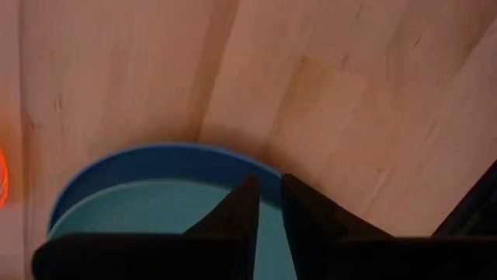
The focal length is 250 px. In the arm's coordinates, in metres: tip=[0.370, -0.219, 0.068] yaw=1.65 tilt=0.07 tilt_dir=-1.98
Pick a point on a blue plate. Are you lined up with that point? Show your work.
Blue plate: pixel (168, 155)
Going straight down, the gripper lands at: (271, 140)
Gap right in the image ≈ -0.067 m
Gap up in the image ≈ -0.007 m
Image right, in the arm's axes = (cos(yaw), sin(yaw)) = (cos(1.65), sin(1.65)) = (-0.079, 0.997)
Image up, in the arm's axes = (-sin(yaw), cos(yaw)) = (-0.997, -0.079)
Move = gap right × image right + gap up × image up = -0.067 × (-0.079, 0.997) + (-0.007) × (-0.997, -0.079) = (0.012, -0.066) m
Target = tip + move = (0.370, -0.219) + (0.012, -0.066) = (0.382, -0.285) m
Distance to move = √(0.012² + (-0.066)²) = 0.067 m
Lined up (within 0.02 m)? 0.067 ≥ 0.02, so no
